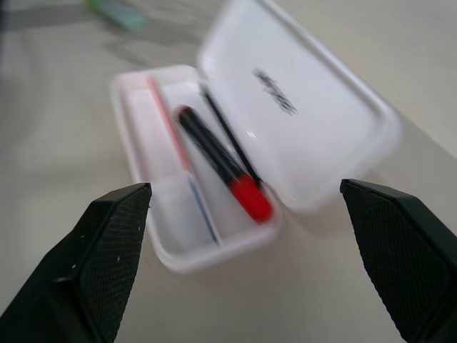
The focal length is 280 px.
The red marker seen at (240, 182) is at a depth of 19.8 centimeters.
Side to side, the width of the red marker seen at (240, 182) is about 1.6 centimeters.
